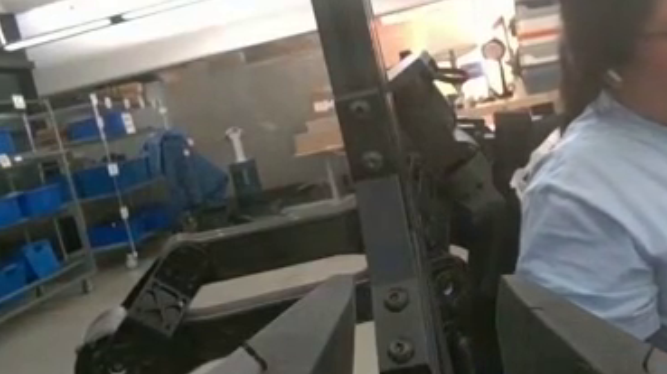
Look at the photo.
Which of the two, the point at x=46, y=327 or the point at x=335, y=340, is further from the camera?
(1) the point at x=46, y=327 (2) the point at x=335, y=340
1
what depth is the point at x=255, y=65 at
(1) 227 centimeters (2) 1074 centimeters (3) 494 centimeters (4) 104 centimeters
3
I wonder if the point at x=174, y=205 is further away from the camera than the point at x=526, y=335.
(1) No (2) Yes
2
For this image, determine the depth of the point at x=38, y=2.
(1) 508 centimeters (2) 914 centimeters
1
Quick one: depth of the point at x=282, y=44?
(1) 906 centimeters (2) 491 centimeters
2
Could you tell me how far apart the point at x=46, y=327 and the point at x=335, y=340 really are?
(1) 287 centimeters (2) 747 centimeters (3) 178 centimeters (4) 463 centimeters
4
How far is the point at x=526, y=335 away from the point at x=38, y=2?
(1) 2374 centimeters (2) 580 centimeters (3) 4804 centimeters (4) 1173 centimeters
2
